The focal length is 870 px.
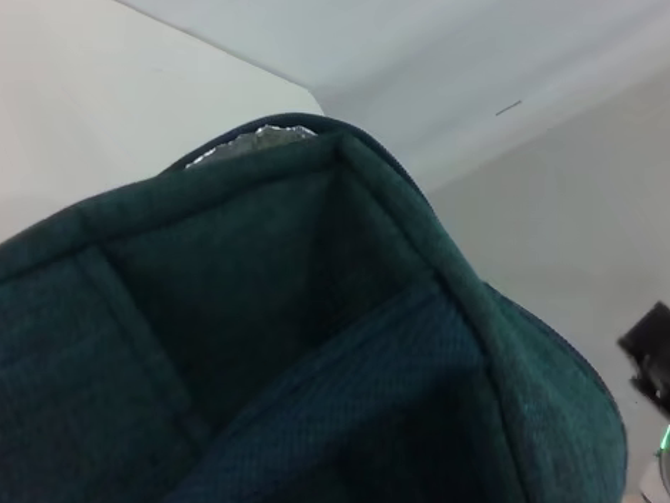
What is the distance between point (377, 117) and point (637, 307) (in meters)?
0.69

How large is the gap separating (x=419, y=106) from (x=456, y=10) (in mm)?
246

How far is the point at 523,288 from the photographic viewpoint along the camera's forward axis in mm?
1503

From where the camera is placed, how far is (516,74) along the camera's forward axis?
1085 millimetres

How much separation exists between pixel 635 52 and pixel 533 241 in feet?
1.24

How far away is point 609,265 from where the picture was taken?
4.817 feet

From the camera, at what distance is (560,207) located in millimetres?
1465

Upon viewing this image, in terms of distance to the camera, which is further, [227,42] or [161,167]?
[227,42]

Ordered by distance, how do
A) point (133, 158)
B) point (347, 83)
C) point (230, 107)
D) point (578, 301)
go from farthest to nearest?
point (578, 301)
point (347, 83)
point (230, 107)
point (133, 158)

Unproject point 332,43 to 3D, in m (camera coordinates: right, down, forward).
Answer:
(-0.002, -0.183, 0.764)

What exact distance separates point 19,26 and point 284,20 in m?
0.28

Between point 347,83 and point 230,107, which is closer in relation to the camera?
point 230,107

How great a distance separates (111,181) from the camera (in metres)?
0.46

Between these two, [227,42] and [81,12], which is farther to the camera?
[227,42]

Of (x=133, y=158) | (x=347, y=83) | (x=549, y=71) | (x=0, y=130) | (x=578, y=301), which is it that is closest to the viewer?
(x=0, y=130)

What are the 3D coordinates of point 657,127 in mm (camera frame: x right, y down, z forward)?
(516, -199, 1416)

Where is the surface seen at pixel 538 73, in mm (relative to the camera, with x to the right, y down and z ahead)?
(258, -227, 1116)

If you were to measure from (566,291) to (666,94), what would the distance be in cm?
35.4

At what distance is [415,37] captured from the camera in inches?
32.50

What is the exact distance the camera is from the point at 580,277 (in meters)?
1.48

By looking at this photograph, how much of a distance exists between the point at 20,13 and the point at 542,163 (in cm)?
112.8

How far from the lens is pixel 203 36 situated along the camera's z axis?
648 millimetres

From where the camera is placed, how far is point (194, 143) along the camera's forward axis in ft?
1.88
